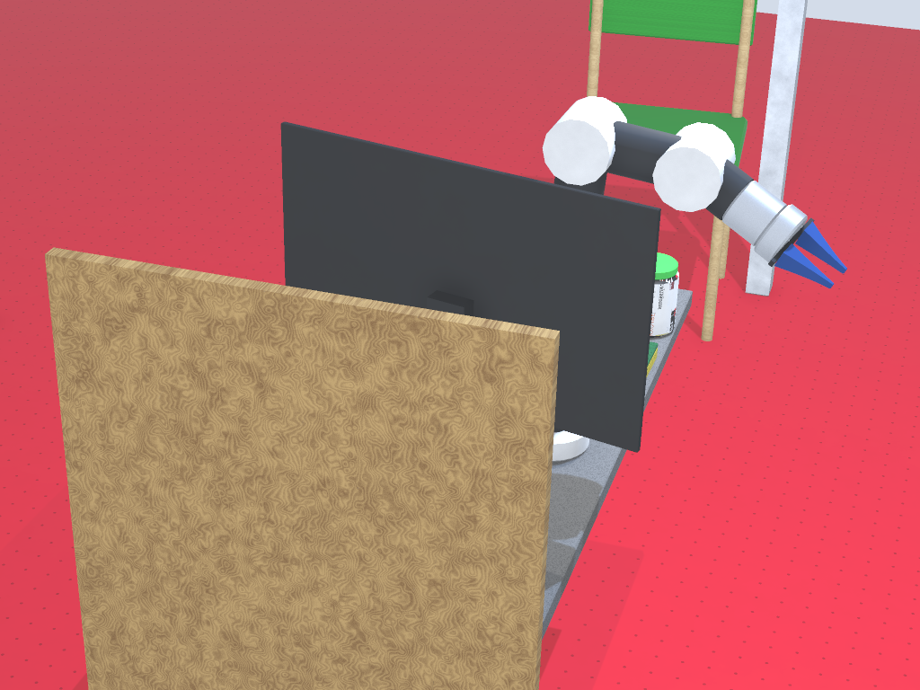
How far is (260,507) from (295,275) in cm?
41.5

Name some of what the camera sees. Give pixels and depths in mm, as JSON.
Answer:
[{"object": "monitor", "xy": [482, 259], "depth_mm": 2096}]

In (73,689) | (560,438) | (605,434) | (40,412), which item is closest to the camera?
(605,434)

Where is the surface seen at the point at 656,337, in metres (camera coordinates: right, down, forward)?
(0.314, -0.012, 2.658)

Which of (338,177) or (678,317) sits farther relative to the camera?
(678,317)

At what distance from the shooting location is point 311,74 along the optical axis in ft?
19.49

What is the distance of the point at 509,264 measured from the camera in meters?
2.08

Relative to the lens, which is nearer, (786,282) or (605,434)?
(605,434)

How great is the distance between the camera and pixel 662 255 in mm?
2655

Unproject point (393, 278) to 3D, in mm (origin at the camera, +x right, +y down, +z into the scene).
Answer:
(-87, -88, 2180)

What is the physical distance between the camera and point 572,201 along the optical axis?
199.6 centimetres

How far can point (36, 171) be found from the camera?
506.4 centimetres

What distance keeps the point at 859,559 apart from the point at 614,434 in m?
1.42

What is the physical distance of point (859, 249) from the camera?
469.6 centimetres

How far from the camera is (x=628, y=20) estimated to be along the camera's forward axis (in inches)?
167.22

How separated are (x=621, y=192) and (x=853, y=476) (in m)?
1.64

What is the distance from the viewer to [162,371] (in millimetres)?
1920

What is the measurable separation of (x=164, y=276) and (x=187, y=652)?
0.53m
